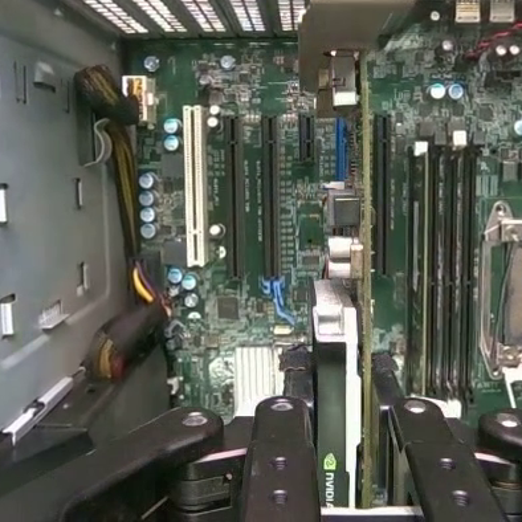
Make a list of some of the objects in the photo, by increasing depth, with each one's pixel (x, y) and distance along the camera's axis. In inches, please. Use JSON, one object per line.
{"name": "black cable bundle", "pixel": [97, 85], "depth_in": 8.6}
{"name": "black cable bundle", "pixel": [123, 339], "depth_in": 9.0}
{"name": "black cable bundle", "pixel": [123, 155], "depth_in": 10.7}

